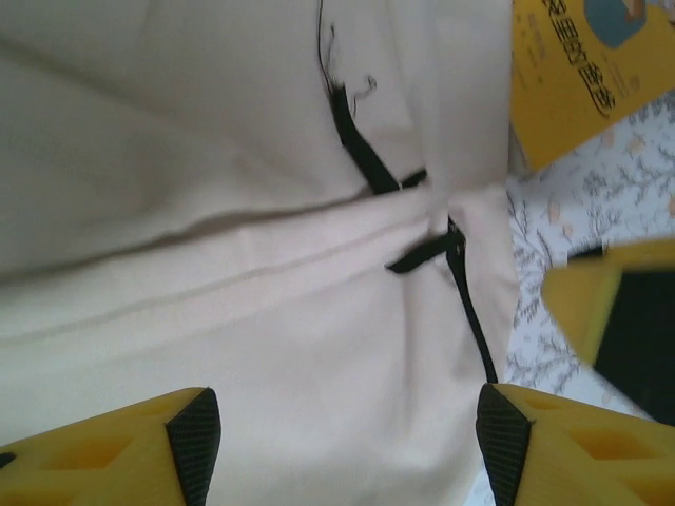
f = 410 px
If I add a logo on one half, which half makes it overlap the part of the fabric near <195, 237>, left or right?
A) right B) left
B
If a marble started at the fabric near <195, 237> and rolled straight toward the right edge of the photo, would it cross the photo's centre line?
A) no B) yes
B
